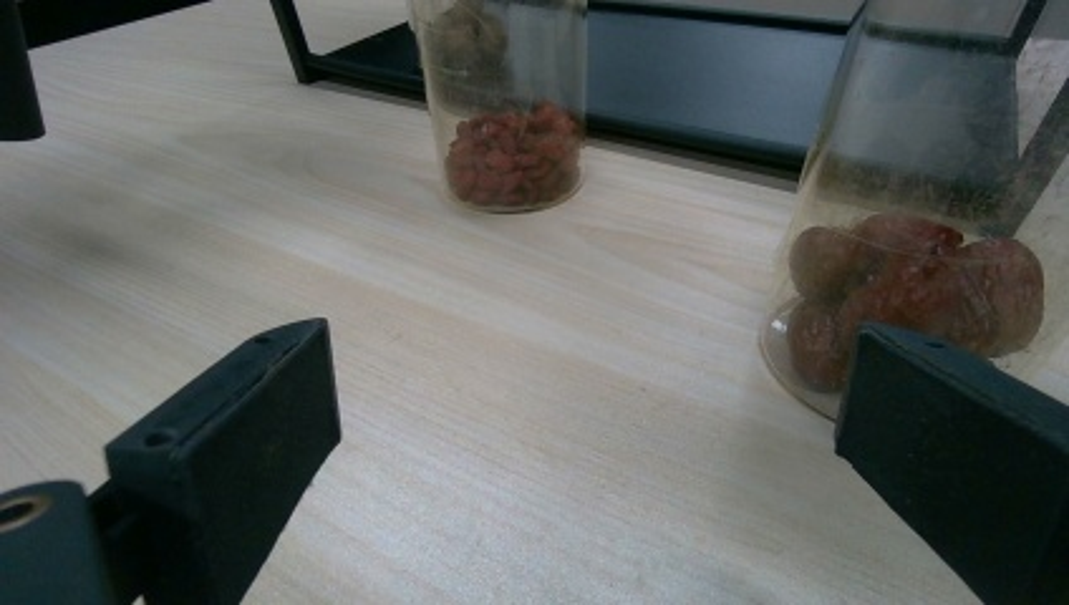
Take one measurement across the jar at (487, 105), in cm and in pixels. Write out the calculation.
Real size ≈ 6.2 cm
Opposite edges: (429, 105), (583, 105)
Apparent size = 583 - 429 = 154 px
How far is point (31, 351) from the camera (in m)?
0.184
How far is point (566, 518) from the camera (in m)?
0.132
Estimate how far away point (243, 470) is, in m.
0.065
